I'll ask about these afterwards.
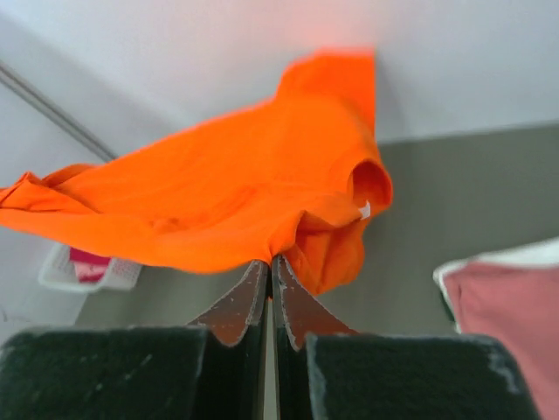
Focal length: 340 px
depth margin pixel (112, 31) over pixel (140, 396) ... 57 cm
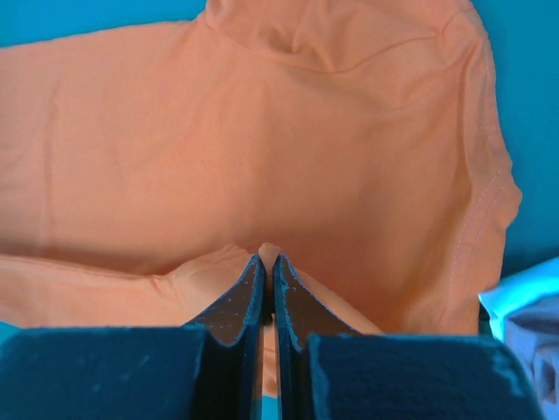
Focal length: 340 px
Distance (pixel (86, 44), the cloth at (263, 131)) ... 21 cm
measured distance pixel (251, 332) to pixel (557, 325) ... 20 cm
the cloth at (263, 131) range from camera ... 27 cm
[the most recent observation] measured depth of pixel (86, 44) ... 32 cm
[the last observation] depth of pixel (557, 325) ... 18 cm
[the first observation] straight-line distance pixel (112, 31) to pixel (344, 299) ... 62 cm
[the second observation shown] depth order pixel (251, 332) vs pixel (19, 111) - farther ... pixel (19, 111)
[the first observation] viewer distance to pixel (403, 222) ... 58 cm
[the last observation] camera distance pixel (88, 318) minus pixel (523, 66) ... 16 cm
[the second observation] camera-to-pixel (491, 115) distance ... 21 cm
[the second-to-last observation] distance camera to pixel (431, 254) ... 54 cm
